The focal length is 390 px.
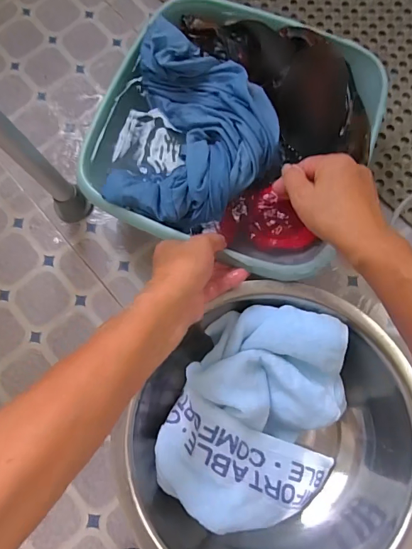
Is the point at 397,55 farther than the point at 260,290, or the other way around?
the point at 397,55

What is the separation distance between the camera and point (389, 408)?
1.429ft

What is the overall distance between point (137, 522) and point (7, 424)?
0.216 meters

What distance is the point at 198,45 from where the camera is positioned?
481mm

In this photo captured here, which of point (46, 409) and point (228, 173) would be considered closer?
point (46, 409)

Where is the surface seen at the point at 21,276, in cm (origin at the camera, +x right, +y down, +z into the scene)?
(-25.5, 0.2, 53.3)

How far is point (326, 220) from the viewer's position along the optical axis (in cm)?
32.6

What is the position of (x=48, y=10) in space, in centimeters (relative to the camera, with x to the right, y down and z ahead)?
(-25.5, -42.7, 62.4)

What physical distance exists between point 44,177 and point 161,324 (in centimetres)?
28.0

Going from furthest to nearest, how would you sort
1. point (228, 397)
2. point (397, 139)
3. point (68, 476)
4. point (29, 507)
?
1. point (397, 139)
2. point (228, 397)
3. point (68, 476)
4. point (29, 507)

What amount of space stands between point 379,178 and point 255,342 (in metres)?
0.316

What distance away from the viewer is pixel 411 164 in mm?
565

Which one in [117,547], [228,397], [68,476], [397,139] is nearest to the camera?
[68,476]

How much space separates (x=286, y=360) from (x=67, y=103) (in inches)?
19.35

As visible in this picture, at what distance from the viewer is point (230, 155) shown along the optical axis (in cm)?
41.8

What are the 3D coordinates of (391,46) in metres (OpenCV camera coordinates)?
(0.292, -0.359, 0.608)

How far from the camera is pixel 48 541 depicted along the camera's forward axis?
0.461m

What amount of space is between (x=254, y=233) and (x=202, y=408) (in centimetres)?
20.2

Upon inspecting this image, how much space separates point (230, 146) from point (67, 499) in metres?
0.458

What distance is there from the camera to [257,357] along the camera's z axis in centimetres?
43.0

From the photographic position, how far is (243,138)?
41.9 centimetres

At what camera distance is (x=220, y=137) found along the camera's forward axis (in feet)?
1.397

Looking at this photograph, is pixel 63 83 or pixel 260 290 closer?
pixel 260 290
